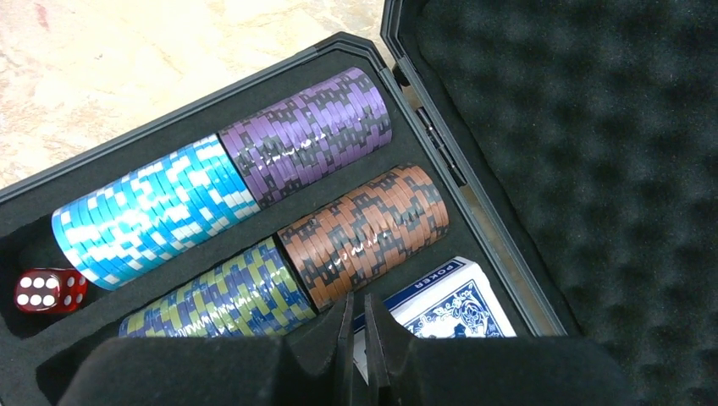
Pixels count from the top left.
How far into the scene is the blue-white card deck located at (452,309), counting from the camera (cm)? 15.4cm
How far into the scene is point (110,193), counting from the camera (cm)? 14.0cm
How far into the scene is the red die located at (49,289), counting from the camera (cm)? 14.8cm
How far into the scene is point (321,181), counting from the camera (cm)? 16.7cm
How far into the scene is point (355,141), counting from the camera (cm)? 16.1cm
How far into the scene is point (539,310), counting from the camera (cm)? 17.6cm
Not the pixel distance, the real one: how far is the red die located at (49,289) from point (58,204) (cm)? 3.5cm
